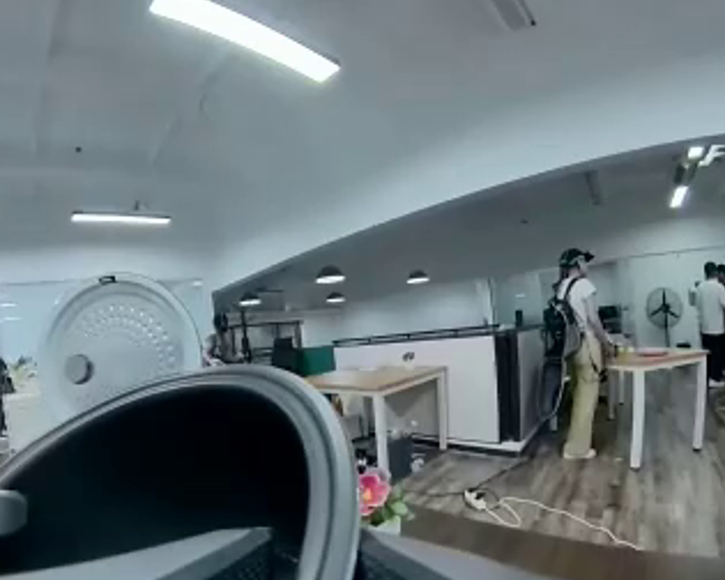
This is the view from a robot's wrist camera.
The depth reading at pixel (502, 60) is 2.56 m.
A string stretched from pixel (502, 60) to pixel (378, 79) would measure 1.17 m.
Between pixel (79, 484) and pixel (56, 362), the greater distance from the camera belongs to pixel (56, 362).
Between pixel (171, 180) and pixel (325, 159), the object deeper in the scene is pixel (171, 180).
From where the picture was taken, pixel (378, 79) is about 3.24 m away.
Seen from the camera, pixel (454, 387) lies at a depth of 2.79 m.
